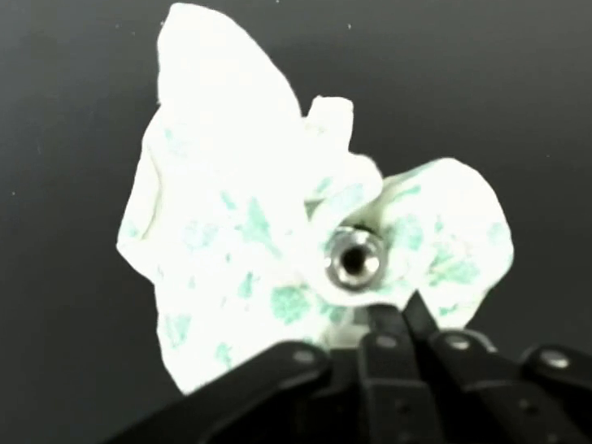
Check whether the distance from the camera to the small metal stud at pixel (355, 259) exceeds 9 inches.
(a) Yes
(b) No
b
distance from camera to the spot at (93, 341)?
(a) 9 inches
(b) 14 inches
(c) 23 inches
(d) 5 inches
b
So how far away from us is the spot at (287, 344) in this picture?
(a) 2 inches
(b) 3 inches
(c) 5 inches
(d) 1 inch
c
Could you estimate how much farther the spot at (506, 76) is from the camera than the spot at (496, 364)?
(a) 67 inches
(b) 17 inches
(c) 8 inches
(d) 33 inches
c
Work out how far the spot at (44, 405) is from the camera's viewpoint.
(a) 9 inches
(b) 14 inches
b
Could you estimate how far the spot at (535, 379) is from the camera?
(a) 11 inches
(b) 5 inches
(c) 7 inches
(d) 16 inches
b
